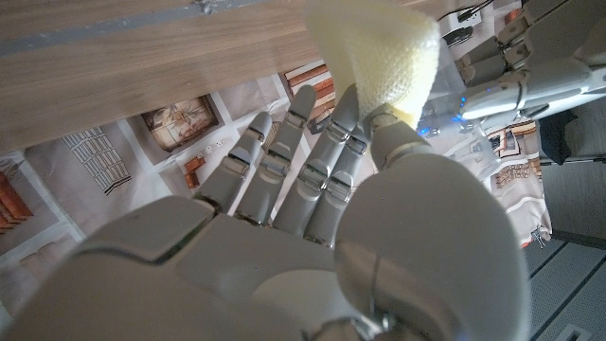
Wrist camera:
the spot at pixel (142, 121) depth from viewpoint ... 443 millimetres.
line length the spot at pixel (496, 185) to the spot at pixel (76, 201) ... 1173 millimetres.
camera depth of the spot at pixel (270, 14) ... 290 millimetres.
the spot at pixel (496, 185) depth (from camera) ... 736 millimetres.
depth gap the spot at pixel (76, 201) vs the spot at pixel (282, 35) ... 69 millimetres.
